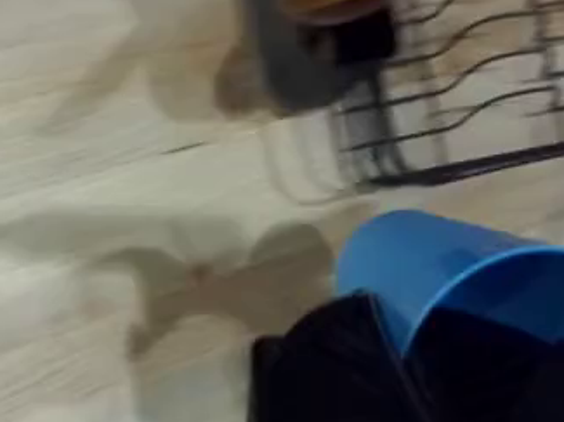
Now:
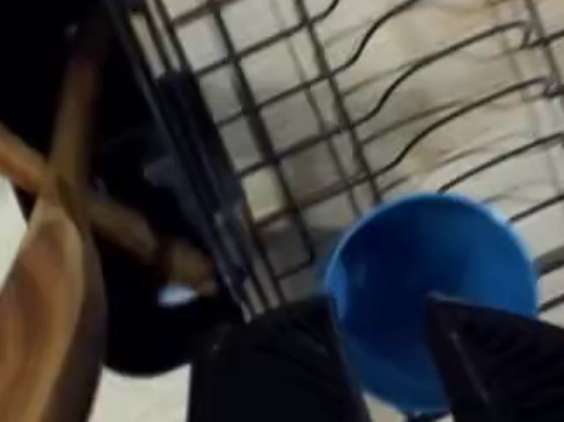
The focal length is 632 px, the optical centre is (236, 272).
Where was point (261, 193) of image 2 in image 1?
hidden
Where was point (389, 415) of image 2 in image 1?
hidden
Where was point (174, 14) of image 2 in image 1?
out of view
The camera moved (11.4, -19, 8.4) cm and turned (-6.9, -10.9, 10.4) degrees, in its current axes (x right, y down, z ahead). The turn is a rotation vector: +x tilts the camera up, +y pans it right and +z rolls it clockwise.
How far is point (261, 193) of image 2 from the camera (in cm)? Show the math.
Same point in image 1: hidden, so can't triangulate
Depth by eye ≈ 33.2 cm
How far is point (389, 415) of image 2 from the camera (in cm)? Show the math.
Same point in image 1: hidden, so can't triangulate
Depth by eye ≈ 34.6 cm
